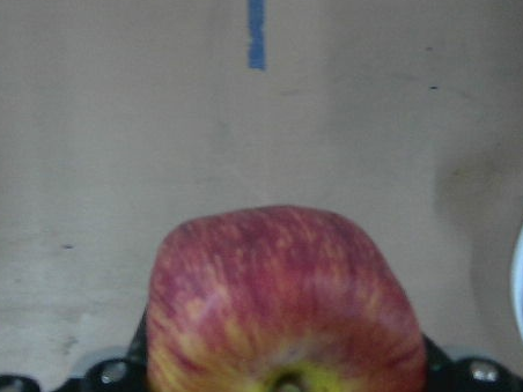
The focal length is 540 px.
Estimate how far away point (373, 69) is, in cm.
32.6
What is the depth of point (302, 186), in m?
0.329
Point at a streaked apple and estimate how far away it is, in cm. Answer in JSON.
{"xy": [277, 303], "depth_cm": 10.5}
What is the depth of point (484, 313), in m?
0.344
